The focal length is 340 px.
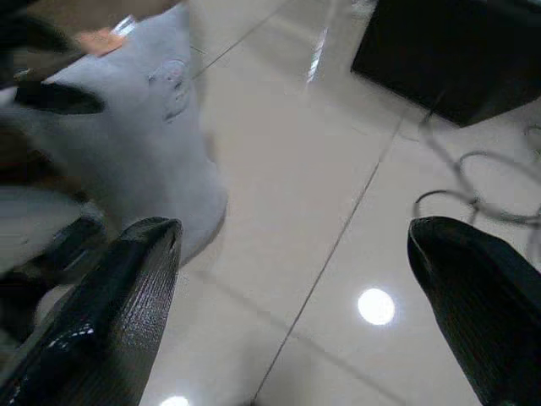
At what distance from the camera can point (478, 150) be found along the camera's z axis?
95.0 centimetres

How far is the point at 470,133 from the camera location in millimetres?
984

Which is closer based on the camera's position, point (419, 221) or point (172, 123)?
point (419, 221)

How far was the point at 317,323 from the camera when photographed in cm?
65.9

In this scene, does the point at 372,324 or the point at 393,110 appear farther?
the point at 393,110

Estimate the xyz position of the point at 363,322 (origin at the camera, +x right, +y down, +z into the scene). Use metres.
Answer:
(0.181, 0.241, 0.670)

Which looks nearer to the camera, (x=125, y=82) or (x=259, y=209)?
(x=125, y=82)

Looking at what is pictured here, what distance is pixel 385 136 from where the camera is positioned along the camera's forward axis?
3.050 feet

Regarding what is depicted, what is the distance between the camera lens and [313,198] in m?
0.808

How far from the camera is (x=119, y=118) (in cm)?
41.6

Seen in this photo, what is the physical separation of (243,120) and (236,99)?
0.251 ft

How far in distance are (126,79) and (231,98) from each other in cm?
53.5

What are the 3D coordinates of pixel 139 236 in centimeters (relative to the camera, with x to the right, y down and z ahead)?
(-3.0, 0.9, 7.9)

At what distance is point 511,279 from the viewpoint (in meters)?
0.064

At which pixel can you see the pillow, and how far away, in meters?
[143, 143], 0.455 meters

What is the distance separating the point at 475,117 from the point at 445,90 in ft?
0.418

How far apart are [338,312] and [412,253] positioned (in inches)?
24.38

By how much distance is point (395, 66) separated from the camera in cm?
97.1
